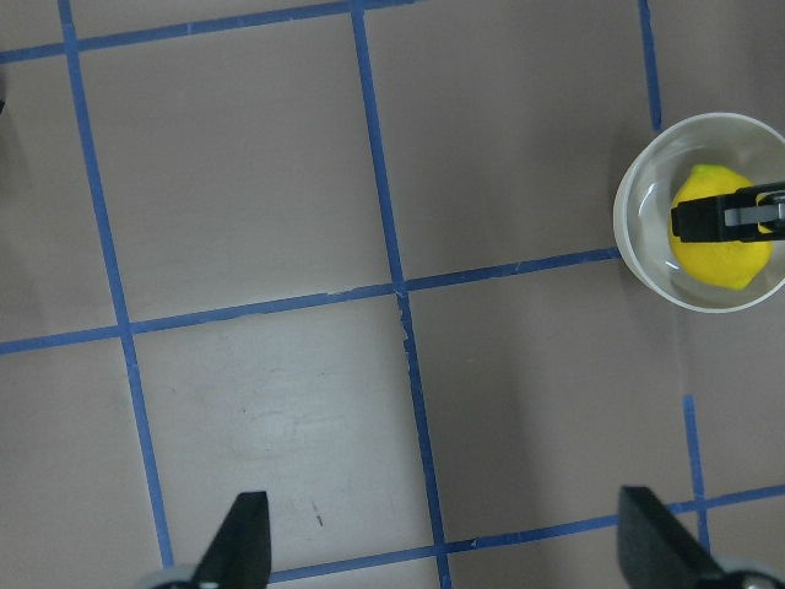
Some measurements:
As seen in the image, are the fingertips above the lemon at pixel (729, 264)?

No

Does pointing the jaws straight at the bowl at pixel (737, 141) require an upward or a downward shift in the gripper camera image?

up

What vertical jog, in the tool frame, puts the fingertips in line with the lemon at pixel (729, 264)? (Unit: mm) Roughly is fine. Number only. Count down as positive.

-51

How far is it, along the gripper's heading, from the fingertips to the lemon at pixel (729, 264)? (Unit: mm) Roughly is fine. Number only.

276

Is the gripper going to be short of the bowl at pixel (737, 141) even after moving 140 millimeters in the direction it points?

Yes

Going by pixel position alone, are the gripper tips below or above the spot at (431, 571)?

Above

